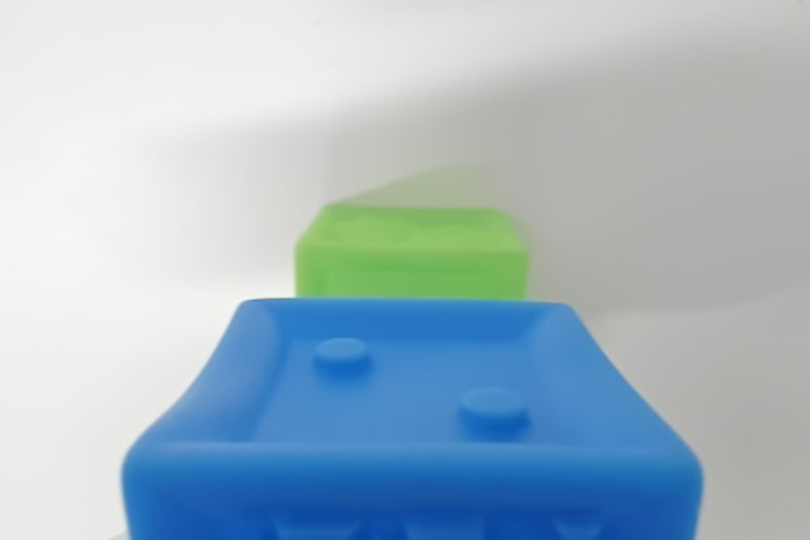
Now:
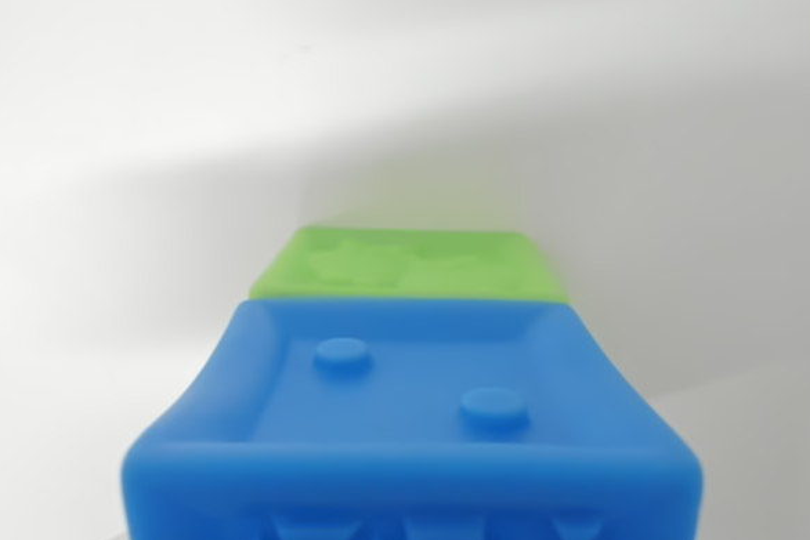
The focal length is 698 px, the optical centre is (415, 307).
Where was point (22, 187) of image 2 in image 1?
[106, 172]
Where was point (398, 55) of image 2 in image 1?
[403, 70]
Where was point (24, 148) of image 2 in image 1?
[108, 141]
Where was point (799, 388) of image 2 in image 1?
[723, 336]
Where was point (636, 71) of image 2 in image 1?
[588, 82]
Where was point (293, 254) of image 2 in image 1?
[323, 222]
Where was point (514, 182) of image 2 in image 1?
[494, 170]
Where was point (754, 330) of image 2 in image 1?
[685, 289]
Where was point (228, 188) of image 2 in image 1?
[268, 174]
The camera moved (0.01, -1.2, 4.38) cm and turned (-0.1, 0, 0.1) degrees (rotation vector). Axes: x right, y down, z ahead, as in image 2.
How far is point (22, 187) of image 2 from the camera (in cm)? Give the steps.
In image 1: (106, 172)
Lens distortion: small
Without the rotation = (106, 172) rotated by (0.1, 0, -0.1) degrees = (106, 171)
Parallax in x = 106 - 22 = 84 px
Pixels from centre = 106 - 415 = -309 px
Depth = (focal length * move right - pixels from centre * move ahead) / parallax = (698 * 0.01 - (-309) * 4.38) / 84 = (6.98 - (-1353.42)) / 84 = 1360.4 / 84 = 16.2 cm
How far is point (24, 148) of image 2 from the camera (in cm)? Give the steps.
In image 1: (108, 141)
Lens distortion: small
Without the rotation = (108, 141) rotated by (0.1, 0, -0.1) degrees = (108, 140)
Parallax in x = 108 - 24 = 84 px
Pixels from centre = 108 - 415 = -307 px
Depth = (focal length * move right - pixels from centre * move ahead) / parallax = (698 * 0.01 - (-307) * 4.38) / 84 = (6.98 - (-1344.66)) / 84 = 1351.64 / 84 = 16.1 cm
